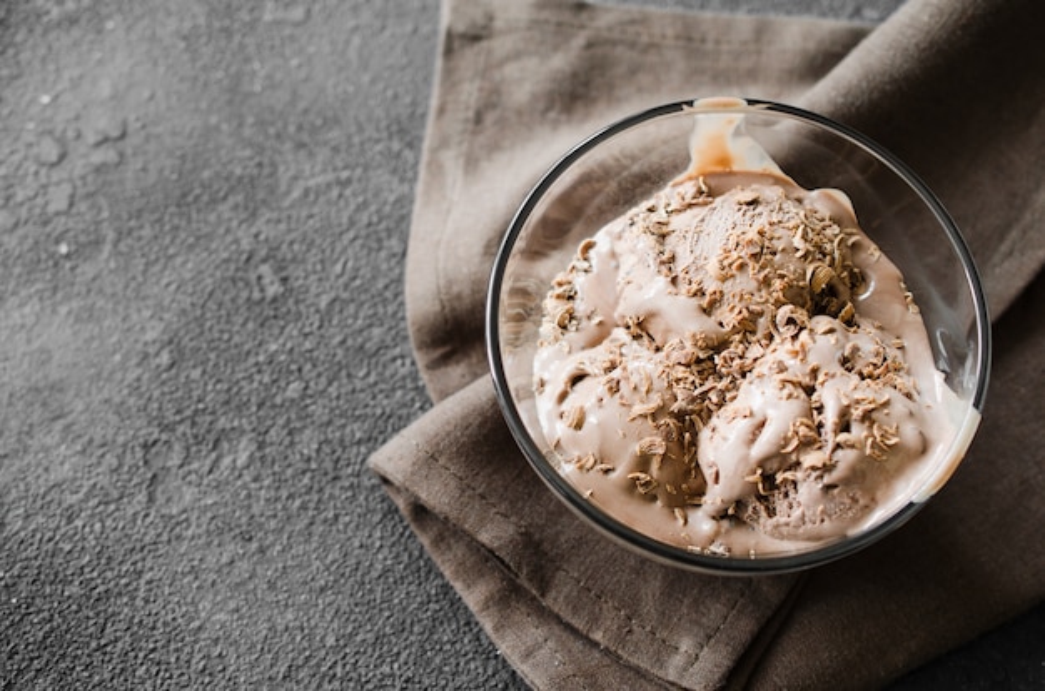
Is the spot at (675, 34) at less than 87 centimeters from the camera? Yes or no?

yes

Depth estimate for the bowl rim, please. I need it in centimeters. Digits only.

40.8

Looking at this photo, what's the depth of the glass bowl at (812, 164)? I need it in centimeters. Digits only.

45.7

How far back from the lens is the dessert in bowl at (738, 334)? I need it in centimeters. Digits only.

41.8

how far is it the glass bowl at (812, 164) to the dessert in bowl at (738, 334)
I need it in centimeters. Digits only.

6.5

